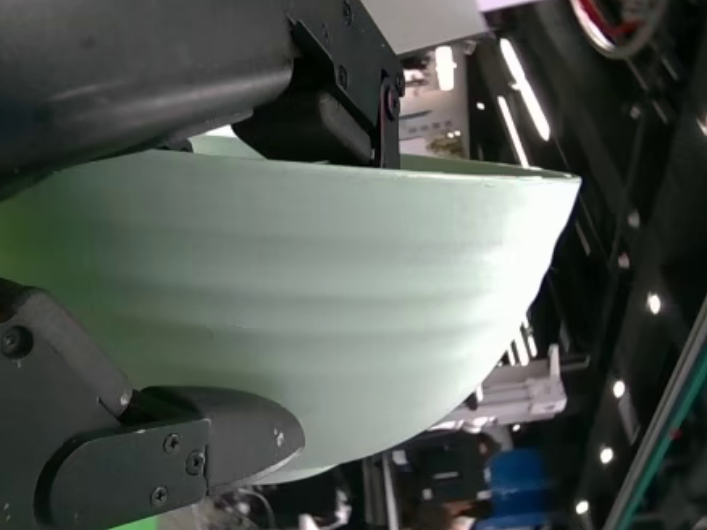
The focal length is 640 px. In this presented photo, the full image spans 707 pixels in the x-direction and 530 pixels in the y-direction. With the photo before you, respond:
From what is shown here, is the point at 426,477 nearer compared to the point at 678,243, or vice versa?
the point at 426,477

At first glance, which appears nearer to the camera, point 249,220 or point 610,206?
point 249,220

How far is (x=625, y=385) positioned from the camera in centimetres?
471.8

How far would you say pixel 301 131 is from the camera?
103 millimetres

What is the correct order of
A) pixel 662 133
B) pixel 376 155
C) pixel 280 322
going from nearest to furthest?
pixel 280 322 < pixel 376 155 < pixel 662 133

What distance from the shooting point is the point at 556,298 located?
18.127 ft

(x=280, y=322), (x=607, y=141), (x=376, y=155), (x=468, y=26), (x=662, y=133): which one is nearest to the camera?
(x=280, y=322)

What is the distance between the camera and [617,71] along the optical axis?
4.105 meters

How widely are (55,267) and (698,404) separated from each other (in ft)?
14.982

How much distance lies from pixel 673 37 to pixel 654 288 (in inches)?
59.60

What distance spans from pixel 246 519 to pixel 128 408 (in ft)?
9.772

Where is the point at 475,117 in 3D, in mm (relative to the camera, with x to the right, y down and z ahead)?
(985, -1204, 5254)

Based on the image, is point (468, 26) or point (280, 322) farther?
point (468, 26)

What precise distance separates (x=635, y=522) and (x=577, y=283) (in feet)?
6.019

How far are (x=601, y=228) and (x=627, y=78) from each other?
112.9cm

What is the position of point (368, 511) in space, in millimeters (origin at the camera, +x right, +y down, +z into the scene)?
(63, 1051, 2707)

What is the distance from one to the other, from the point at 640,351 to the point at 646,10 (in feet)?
7.254

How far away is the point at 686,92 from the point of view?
11.256ft

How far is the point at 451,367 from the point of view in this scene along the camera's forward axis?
113mm

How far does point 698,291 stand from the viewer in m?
3.871

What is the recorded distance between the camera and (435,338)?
0.105 m

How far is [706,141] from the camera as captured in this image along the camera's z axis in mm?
3379

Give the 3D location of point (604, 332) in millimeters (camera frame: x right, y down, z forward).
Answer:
(1897, 510, 4943)
